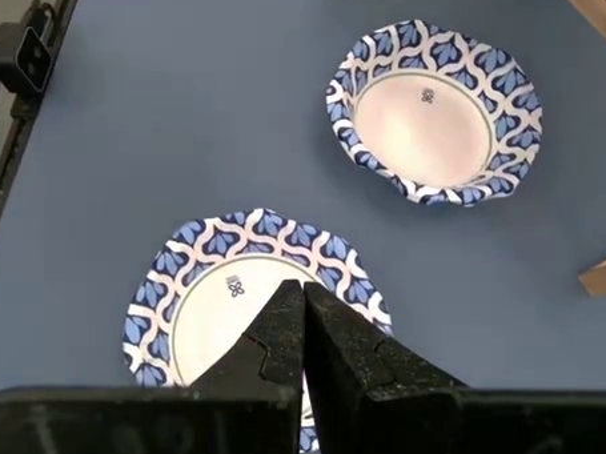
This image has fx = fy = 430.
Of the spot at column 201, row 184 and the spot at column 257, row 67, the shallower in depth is the spot at column 201, row 184.
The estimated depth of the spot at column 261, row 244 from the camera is 30.2 cm.
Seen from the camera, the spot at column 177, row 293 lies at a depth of 29.0 cm.
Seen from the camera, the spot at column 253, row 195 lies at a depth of 36.2 cm.
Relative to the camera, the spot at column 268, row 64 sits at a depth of 41.7 cm.
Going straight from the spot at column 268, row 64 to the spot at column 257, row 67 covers 1.1 cm.
